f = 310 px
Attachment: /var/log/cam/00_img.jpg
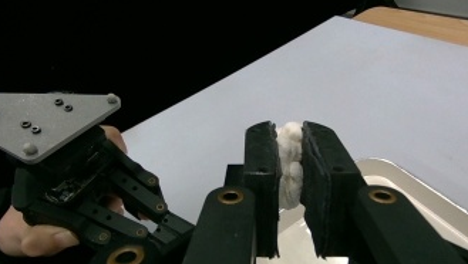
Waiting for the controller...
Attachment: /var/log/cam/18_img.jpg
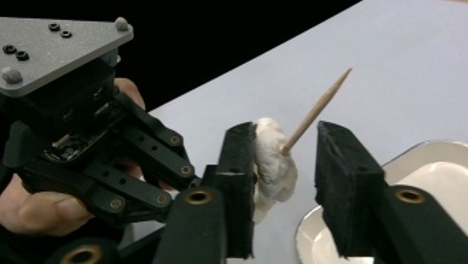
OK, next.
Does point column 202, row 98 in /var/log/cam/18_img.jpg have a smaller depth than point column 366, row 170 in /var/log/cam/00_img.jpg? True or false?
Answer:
False
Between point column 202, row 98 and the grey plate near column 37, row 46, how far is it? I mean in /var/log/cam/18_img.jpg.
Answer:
34.4 centimetres
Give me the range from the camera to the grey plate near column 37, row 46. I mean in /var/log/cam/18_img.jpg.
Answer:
14.1 centimetres
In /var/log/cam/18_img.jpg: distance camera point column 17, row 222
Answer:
19.4 centimetres
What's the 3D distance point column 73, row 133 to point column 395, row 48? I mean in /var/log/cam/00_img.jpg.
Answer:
43.1 centimetres
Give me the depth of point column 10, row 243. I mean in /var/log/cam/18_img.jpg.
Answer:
22.4 centimetres
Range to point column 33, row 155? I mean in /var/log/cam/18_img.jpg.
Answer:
17.2 centimetres
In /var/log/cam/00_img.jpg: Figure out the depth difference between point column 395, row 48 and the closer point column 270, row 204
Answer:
35.4 centimetres
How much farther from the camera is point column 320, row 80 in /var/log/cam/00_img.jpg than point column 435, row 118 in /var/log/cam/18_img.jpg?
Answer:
18.1 centimetres
